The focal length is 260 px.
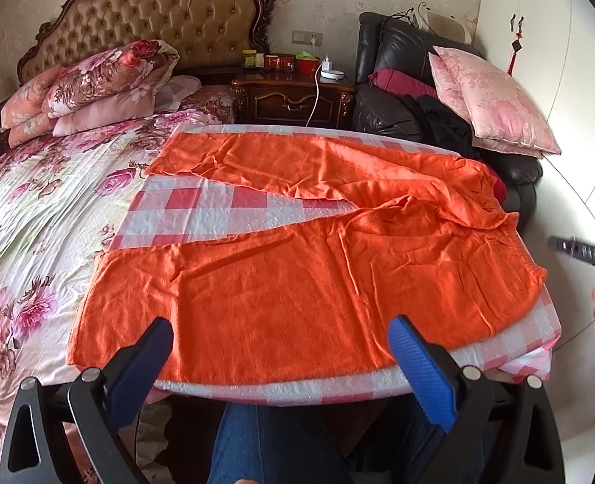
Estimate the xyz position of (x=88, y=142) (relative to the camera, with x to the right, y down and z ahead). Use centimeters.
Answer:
(-93.7, -45.8, 84.2)

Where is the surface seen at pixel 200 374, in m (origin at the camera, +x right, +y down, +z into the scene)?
(-0.104, 0.144, 0.246)

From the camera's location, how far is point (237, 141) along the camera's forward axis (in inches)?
22.31

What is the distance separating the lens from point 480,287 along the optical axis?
33.8cm

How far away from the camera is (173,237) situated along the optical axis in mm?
365

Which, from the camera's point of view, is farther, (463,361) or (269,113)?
(269,113)

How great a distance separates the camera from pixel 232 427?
285 millimetres

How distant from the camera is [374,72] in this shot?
103.8cm

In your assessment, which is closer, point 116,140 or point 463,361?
point 463,361

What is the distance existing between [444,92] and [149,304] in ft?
4.242

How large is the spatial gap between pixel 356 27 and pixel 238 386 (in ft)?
5.787

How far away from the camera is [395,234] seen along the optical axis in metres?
0.404

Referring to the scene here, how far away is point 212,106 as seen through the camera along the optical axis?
1.087m

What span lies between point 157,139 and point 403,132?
2.928ft

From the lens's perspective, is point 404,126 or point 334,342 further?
point 404,126

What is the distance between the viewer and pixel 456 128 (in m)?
0.795

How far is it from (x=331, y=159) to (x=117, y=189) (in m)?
0.610

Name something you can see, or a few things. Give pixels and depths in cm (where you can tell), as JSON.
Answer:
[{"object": "nightstand", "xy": [295, 102], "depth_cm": 113.1}, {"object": "floral bedspread", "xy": [19, 220]}, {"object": "pink-and-white checked board", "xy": [215, 208], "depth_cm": 41.3}]
